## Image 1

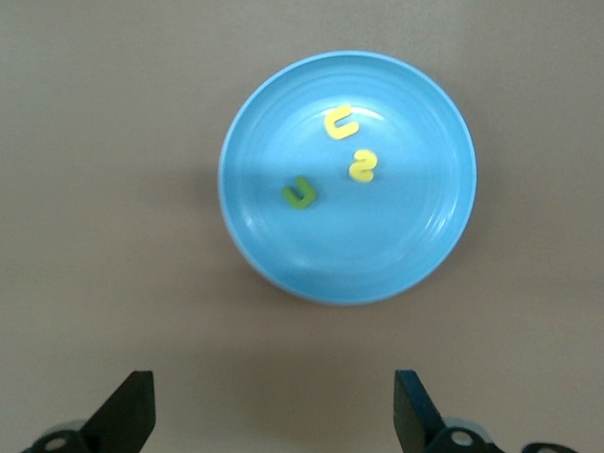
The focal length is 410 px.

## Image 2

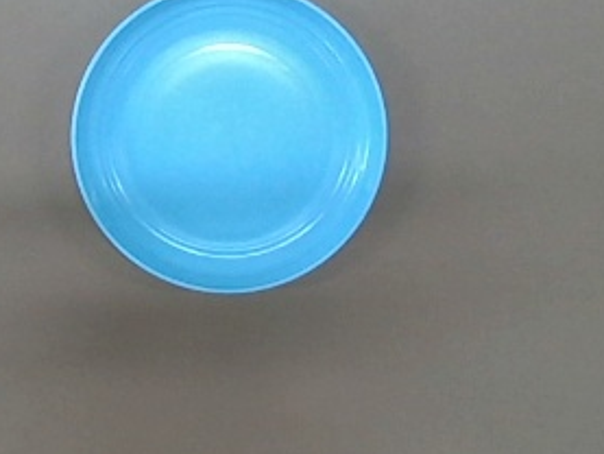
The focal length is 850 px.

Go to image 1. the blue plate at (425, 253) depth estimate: 0.332 meters
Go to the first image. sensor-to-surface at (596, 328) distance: 0.363 meters
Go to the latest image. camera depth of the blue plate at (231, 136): 0.540 meters
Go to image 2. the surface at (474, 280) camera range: 0.590 meters
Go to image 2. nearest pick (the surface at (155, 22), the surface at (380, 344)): the surface at (155, 22)
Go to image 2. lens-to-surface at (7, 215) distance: 0.542 meters
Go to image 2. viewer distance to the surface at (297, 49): 0.528 meters
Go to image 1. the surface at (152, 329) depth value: 0.385 meters
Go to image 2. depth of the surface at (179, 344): 0.577 meters
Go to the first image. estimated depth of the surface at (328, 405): 0.399 meters
